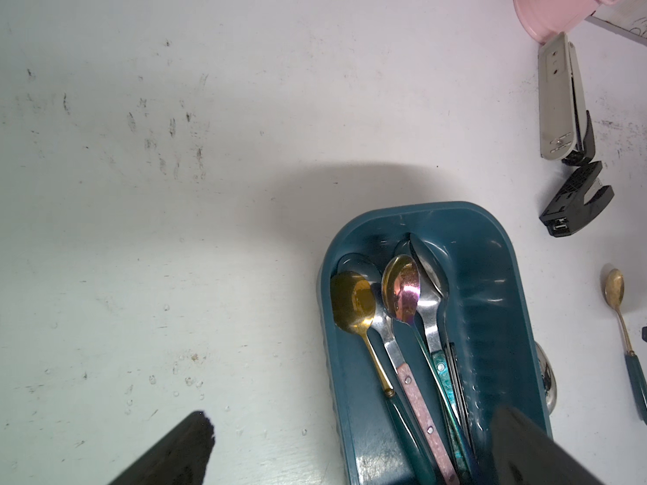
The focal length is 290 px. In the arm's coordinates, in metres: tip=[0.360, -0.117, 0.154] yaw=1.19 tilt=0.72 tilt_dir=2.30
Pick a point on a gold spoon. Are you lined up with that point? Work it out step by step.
Gold spoon: pixel (613, 291)
Spot straight below the gripper: (288, 356)
Offset right in the image ≈ 0.403 m
Offset up in the image ≈ 0.053 m
Image right, in the arm's axes = (cos(yaw), sin(yaw)) = (cos(1.19), sin(1.19)) = (0.372, 0.928)
Image up, in the arm's axes = (-sin(yaw), cos(yaw)) = (-0.928, 0.372)
Move = offset right × image right + offset up × image up = 0.403 × (0.372, 0.928) + 0.053 × (-0.928, 0.372) = (0.101, 0.394) m
New position = tip + move = (0.360, -0.117) + (0.101, 0.394) = (0.461, 0.277) m
Length of the move = √(0.101² + 0.394²) = 0.407 m
Lined up (within 0.02 m)? 0.407 ≥ 0.02, so no
